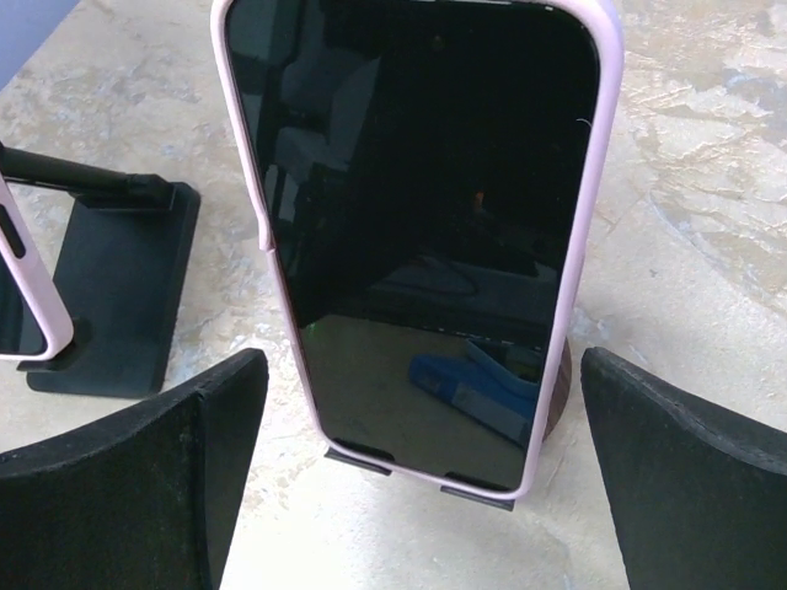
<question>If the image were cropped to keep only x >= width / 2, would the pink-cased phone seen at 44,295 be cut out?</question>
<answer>Yes</answer>
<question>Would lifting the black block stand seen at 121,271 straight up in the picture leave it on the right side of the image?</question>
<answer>No</answer>
